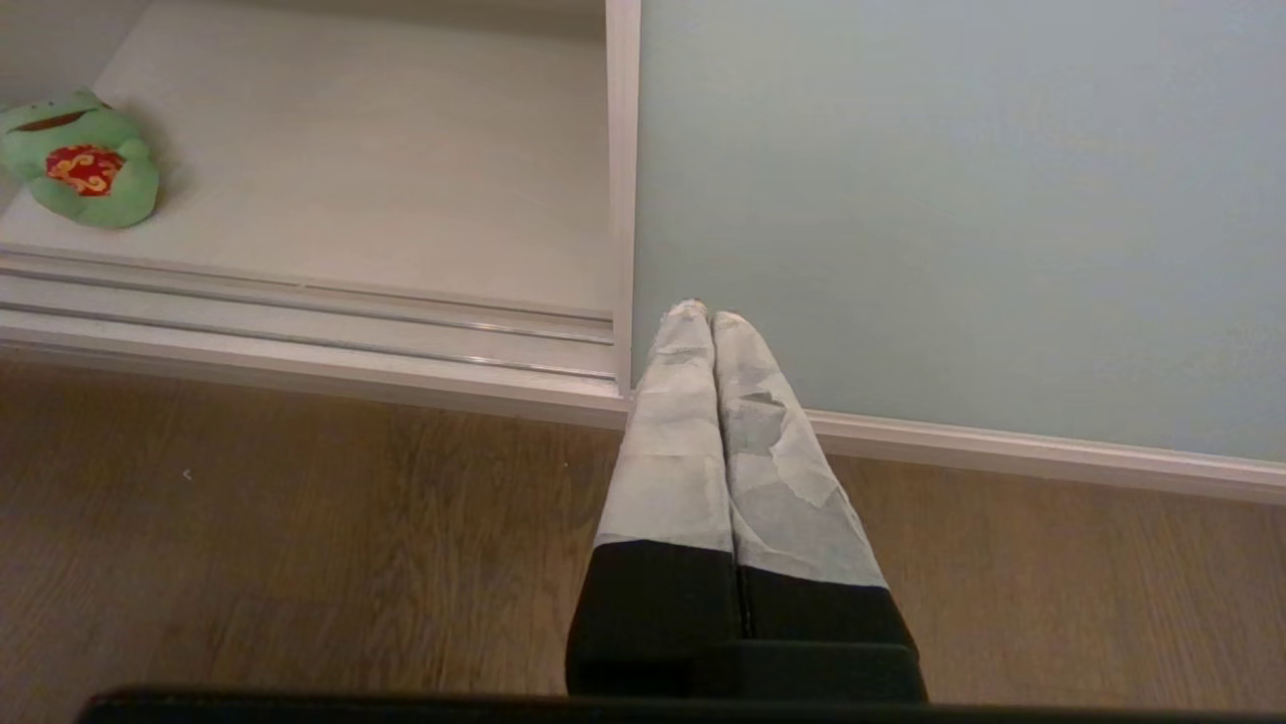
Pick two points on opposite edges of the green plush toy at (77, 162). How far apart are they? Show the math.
Real size ≈ 15.1 cm
Edges: (61, 99), (94, 225)
Apparent size = √((94 - 61)² + (225 - 99)²) = 130 px
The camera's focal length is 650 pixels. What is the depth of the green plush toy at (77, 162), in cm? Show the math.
Depth = focal length · real size / apparent size = 650 · 15.1 / 130 = 75.5 cm
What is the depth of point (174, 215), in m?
0.751
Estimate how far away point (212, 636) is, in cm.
63.8
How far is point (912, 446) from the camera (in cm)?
71.8
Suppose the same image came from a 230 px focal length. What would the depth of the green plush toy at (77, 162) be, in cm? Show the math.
Depth = focal length · real size / apparent size = 230 · 15.1 / 130 = 26.7 cm
